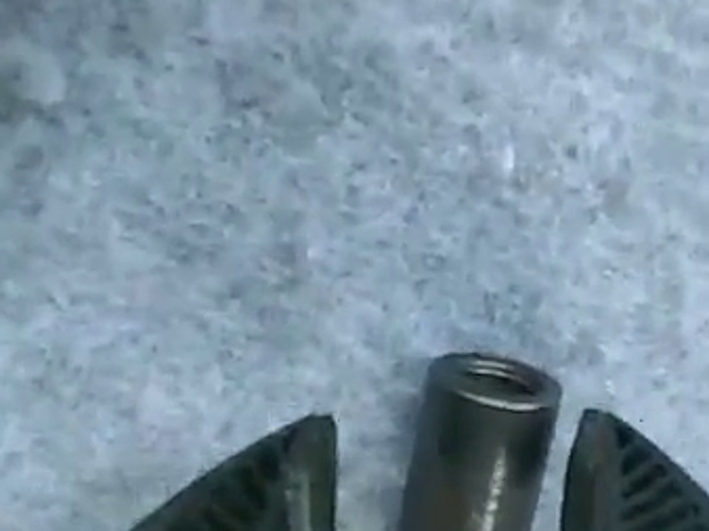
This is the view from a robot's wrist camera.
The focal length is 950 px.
| distance camera to point (97, 57) | 124 mm |
| the sleeve at (475, 490) distance from lens | 115 mm |
| depth to point (611, 288) | 132 mm |
| point (691, 160) distance from viewpoint | 127 mm |
| depth of point (504, 217) | 129 mm |
| Distance (point (645, 246), the sleeve at (475, 490)) | 42 mm |
| viewer distance to point (284, 131) | 126 mm |
